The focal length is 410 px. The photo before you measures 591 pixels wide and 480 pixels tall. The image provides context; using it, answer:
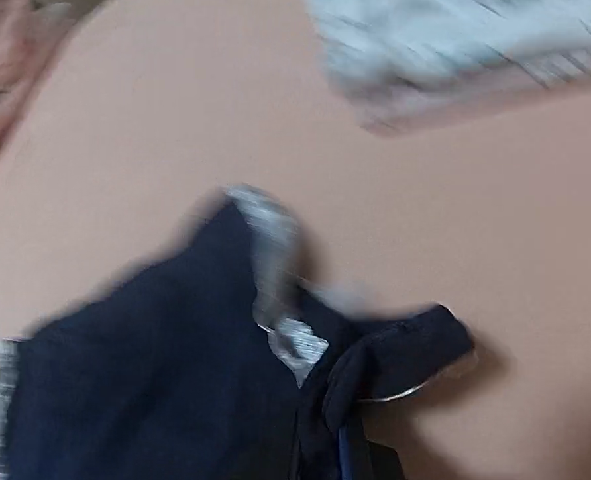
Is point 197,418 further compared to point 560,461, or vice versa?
point 197,418

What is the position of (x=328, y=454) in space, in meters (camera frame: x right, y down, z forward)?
(0.008, 0.052, 0.090)

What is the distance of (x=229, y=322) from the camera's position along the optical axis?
14.5 centimetres

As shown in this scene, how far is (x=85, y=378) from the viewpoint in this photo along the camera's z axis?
6.23 inches

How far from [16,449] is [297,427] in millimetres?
182

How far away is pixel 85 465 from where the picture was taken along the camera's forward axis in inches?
5.42

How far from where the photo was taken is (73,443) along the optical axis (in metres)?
0.146

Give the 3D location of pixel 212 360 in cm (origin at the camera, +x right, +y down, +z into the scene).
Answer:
(-3.0, 4.3, 14.1)

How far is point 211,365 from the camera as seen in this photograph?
14.0cm

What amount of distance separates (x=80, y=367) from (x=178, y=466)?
2.82 inches

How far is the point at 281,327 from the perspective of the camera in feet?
0.436

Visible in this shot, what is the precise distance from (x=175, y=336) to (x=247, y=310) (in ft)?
0.103

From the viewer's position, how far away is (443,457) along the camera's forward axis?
115mm

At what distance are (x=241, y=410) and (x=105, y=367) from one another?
6.9 centimetres

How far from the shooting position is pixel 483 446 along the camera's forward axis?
0.363 feet
